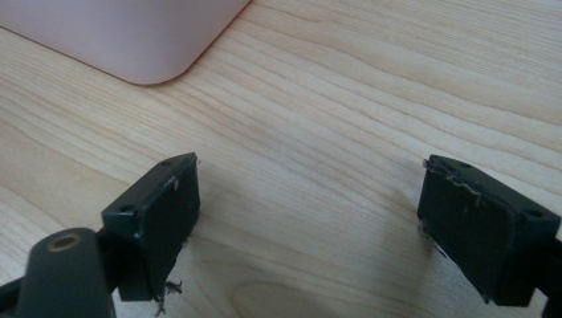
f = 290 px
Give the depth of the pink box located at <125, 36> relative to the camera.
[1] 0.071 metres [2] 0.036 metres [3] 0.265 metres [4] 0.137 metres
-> 4
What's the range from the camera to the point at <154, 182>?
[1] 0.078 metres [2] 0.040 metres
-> 1
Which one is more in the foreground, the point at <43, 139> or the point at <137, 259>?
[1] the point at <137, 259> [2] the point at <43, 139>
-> 1
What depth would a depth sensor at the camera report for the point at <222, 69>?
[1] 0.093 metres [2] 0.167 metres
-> 2
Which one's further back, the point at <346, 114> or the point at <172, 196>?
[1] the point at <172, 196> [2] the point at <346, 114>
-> 2
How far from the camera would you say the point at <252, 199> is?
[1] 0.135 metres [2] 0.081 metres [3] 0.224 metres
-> 1
